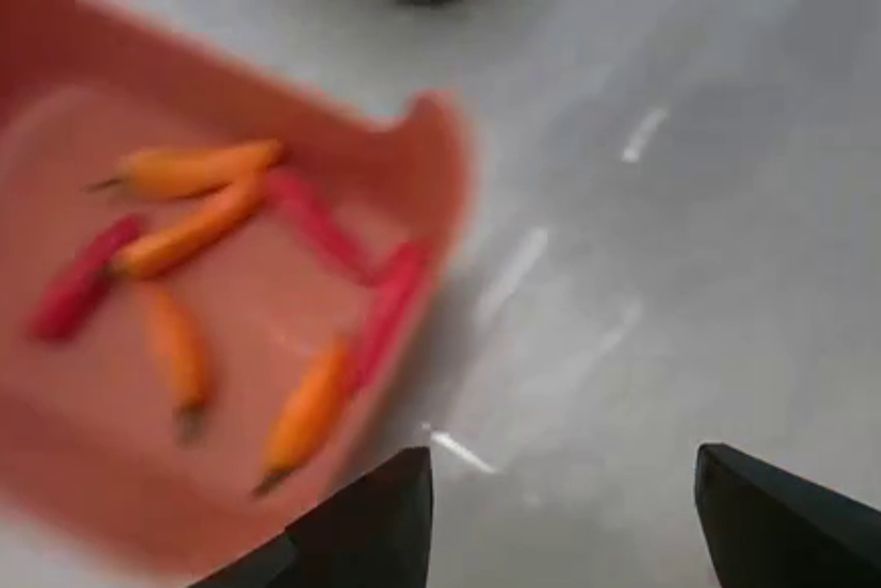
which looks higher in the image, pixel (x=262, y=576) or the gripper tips the gripper tips
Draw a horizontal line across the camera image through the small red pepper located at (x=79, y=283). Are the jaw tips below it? yes
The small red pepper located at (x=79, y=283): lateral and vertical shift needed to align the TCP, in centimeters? left: 15.8 cm, up: 0.6 cm
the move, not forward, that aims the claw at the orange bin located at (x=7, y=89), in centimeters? left: 19.3 cm, up: 7.1 cm
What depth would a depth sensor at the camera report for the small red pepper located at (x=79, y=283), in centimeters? 22.8 cm
